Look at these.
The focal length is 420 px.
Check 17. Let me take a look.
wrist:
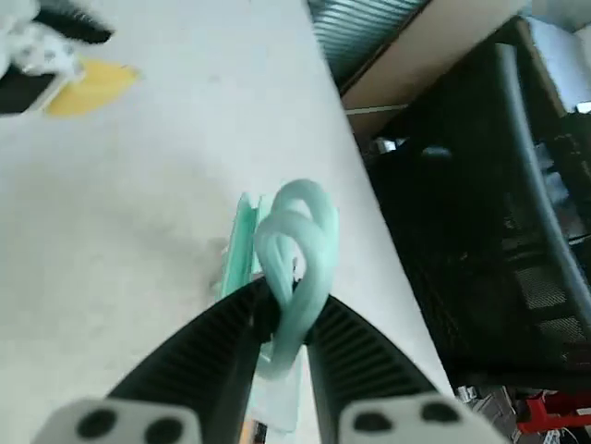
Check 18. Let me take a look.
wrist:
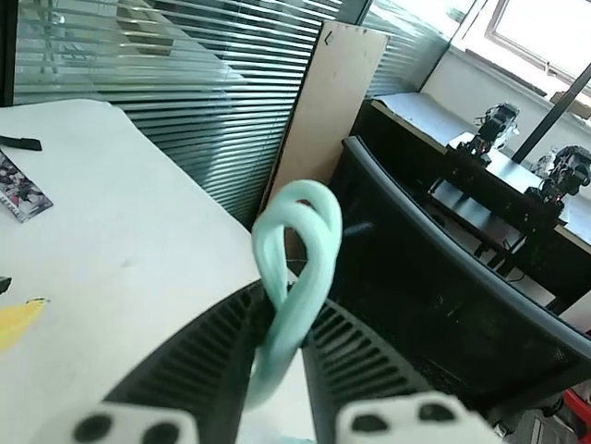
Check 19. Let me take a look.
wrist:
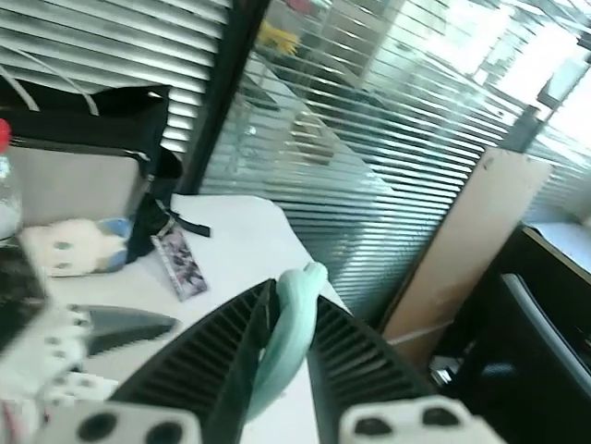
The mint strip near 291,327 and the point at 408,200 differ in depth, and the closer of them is the mint strip near 291,327.
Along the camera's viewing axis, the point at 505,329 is 0.580 m out.
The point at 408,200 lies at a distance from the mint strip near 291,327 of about 1.029 m.
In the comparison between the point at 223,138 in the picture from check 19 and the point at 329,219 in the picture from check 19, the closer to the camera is the point at 223,138 in the picture from check 19.
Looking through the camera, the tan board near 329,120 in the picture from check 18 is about 1.313 m away.
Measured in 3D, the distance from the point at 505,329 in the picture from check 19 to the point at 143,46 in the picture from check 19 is 0.645 m.
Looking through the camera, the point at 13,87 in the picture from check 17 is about 0.192 m away.
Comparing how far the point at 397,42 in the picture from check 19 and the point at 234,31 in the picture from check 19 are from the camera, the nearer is the point at 234,31 in the picture from check 19.
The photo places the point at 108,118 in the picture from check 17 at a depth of 0.383 m.
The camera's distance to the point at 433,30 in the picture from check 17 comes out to 1.071 m.
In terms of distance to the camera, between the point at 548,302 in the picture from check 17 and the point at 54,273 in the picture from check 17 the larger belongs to the point at 548,302 in the picture from check 17.
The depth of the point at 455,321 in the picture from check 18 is 0.626 m.
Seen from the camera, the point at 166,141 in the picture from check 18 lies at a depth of 0.982 m.
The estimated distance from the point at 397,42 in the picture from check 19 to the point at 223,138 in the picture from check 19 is 0.365 m.
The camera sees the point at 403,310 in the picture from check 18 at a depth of 0.705 m.
